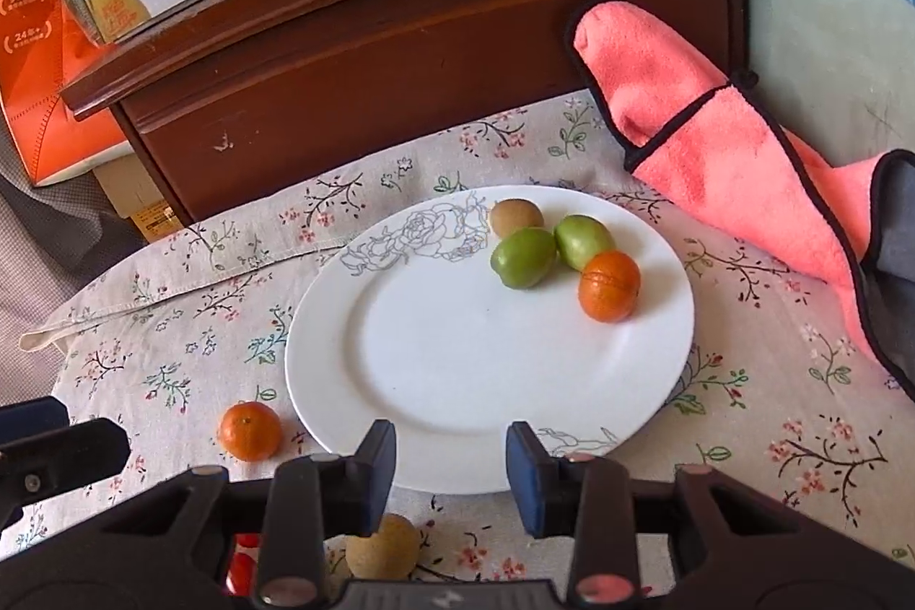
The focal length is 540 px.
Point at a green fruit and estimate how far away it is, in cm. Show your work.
Location: (523, 256)
Edge pixels: (500, 277), (553, 236)
Size in the image = √((553 − 500)² + (277 − 236)²) = 67 px
Real size ≈ 3.4 cm
Depth = focal length × real size / size in the image = 540 × 3.4 / 67 = 27.4 cm
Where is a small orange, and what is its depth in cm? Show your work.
Location: (611, 279)
Edge pixels: (600, 321), (618, 251)
Size in the image = √((618 − 600)² + (321 − 251)²) = 72 px
Real size ≈ 3.3 cm
Depth = focal length × real size / size in the image = 540 × 3.3 / 72 = 24.8 cm
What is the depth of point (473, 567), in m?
0.186
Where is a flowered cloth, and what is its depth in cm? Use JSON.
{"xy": [182, 331], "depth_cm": 34.0}
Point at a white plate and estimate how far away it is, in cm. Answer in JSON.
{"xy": [407, 331], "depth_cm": 27.7}
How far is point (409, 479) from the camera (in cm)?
20.3
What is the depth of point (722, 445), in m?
0.195
